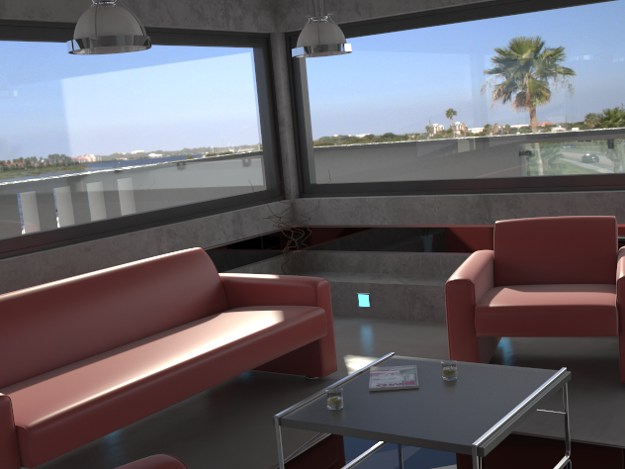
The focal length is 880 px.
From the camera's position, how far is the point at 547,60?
21.9 feet

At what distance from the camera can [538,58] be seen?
671 centimetres

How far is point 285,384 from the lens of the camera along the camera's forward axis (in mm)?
5669

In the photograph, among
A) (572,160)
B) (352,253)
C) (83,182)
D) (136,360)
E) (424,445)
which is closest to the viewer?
(424,445)

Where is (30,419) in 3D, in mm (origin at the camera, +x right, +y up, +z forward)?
(-1205, -788, 3782)

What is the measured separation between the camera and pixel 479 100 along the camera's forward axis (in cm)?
704

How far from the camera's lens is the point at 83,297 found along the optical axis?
5.04 meters

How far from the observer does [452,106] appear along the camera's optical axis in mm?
7181

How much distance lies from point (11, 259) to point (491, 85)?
3833 millimetres

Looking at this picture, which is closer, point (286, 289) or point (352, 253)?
point (286, 289)

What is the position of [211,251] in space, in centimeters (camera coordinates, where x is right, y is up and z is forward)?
(-82, -14, 713)

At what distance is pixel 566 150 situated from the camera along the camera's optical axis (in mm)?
6691

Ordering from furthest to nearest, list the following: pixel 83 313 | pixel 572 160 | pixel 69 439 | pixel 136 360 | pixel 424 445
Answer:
pixel 572 160
pixel 83 313
pixel 136 360
pixel 69 439
pixel 424 445

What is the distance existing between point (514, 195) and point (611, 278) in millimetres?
1386

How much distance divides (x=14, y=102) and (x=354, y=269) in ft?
10.7

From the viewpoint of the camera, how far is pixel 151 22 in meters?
6.59

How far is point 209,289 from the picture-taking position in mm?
5816

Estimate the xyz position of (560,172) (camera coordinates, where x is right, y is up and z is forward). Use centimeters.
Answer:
(192, 48, 675)

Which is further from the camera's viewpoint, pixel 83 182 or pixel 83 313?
pixel 83 182

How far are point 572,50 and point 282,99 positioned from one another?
8.57 ft

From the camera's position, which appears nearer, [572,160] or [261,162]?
[572,160]

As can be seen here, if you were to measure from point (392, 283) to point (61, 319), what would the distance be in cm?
303

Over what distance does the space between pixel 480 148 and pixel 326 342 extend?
2.40 meters
